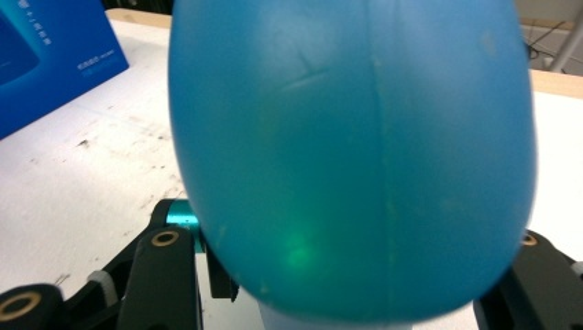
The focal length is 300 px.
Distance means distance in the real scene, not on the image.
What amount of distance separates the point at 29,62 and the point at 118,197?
19.1 centimetres

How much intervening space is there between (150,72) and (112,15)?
0.29m

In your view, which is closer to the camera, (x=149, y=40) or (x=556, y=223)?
(x=556, y=223)

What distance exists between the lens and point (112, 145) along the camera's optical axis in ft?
0.92

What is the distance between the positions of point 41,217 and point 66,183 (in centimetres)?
3.4

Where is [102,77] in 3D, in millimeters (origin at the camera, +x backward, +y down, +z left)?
(-364, -107, 231)

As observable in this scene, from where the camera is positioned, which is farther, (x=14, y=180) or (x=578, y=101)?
(x=578, y=101)

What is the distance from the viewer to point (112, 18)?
1.797 ft

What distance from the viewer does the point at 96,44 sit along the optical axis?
34.5cm

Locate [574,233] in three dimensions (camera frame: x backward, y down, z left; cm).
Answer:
(-19.3, 4.4, -18.4)

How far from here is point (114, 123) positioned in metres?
0.31

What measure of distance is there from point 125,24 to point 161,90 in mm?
265

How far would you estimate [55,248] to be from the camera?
0.20 m

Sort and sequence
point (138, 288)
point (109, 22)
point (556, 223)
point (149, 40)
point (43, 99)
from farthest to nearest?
point (149, 40) > point (109, 22) > point (43, 99) > point (556, 223) > point (138, 288)

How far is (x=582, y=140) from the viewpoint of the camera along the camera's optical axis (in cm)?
25.3

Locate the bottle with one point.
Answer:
[351, 157]

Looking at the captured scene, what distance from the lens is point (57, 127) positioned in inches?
12.12

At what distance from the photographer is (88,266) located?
0.637 feet
